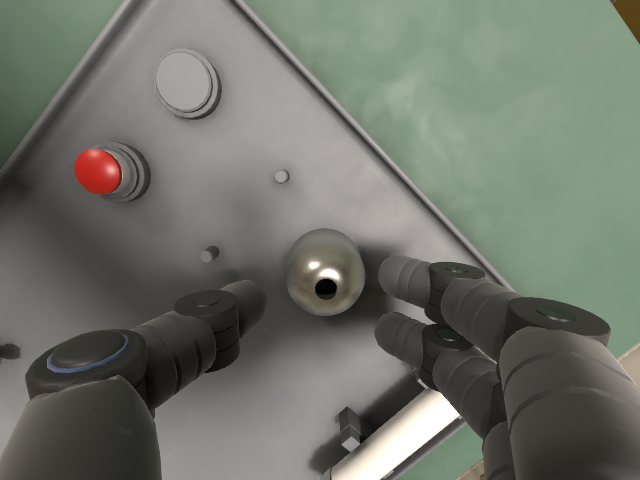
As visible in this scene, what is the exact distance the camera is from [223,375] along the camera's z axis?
0.226 meters

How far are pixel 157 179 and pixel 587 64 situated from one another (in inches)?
10.92

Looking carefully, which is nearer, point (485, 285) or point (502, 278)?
point (485, 285)

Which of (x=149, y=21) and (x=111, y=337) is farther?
(x=149, y=21)

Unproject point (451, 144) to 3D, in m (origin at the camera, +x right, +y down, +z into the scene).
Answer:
(0.085, -0.062, 0.195)

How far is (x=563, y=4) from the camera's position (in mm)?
178

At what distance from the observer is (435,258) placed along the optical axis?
0.679 feet

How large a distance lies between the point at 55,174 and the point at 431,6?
0.831 ft

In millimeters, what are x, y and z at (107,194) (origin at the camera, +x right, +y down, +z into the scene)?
(-129, -28, 183)

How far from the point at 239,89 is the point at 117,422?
175 mm

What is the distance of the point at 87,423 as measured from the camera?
0.198 ft

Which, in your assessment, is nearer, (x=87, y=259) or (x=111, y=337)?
(x=111, y=337)

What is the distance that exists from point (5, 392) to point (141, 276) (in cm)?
14.7

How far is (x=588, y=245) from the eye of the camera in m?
0.211

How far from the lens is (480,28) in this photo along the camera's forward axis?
180 millimetres

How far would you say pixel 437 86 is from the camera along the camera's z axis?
187 millimetres

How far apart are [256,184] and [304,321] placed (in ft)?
0.333

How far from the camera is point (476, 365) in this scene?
11.0cm

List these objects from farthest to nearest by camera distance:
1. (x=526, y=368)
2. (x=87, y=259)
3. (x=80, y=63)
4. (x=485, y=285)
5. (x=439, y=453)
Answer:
(x=439, y=453), (x=87, y=259), (x=80, y=63), (x=485, y=285), (x=526, y=368)

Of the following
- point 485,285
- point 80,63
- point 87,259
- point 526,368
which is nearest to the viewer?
point 526,368

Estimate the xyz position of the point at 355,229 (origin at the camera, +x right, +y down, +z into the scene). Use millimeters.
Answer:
(24, -7, 202)

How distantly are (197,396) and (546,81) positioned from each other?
0.323m

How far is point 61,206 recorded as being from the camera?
196 millimetres
